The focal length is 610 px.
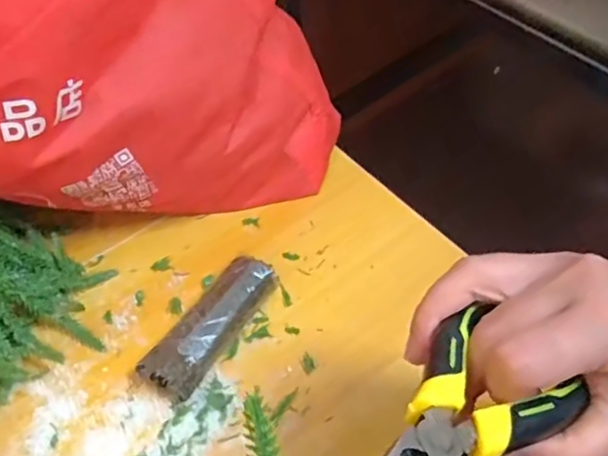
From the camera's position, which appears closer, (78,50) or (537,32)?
(78,50)

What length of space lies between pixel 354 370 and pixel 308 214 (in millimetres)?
139

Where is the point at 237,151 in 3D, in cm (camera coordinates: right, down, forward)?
(-4.9, -5.6, 45.0)

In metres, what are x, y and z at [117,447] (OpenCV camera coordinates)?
(-0.115, 0.135, 0.377)

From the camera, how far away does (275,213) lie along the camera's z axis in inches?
19.54

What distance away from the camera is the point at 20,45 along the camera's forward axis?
30.8 centimetres

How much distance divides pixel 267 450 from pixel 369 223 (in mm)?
330

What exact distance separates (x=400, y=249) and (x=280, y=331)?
0.116m

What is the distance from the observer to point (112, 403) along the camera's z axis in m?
0.394

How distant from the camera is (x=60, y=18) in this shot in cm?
32.6

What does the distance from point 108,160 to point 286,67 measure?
160mm

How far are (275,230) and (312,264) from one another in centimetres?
4.3

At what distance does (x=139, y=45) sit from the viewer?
381 millimetres

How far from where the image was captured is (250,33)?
0.438 m

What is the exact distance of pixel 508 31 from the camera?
615mm

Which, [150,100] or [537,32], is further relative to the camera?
[537,32]

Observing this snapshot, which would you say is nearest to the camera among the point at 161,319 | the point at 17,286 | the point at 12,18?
the point at 12,18

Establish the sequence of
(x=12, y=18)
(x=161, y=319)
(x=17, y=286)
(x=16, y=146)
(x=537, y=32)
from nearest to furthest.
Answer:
(x=12, y=18) < (x=16, y=146) < (x=17, y=286) < (x=161, y=319) < (x=537, y=32)

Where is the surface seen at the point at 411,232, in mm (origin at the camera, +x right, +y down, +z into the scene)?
(85, 4, 485)

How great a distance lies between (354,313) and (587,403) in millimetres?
225

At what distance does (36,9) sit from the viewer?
31.0 cm

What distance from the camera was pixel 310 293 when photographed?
45.2cm

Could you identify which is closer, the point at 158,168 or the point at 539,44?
the point at 158,168
